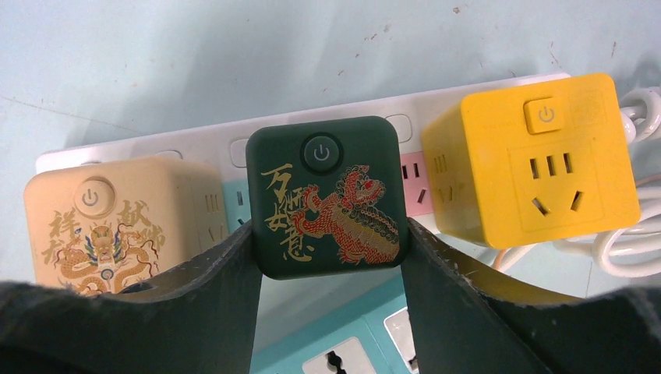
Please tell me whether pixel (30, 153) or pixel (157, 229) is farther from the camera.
Pixel (30, 153).

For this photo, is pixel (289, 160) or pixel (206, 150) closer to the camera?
Pixel (289, 160).

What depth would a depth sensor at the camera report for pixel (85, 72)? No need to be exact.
Around 207 millimeters.

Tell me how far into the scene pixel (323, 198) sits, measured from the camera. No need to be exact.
Around 119 millimeters.

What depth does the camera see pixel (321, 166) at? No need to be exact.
Around 118 millimeters.

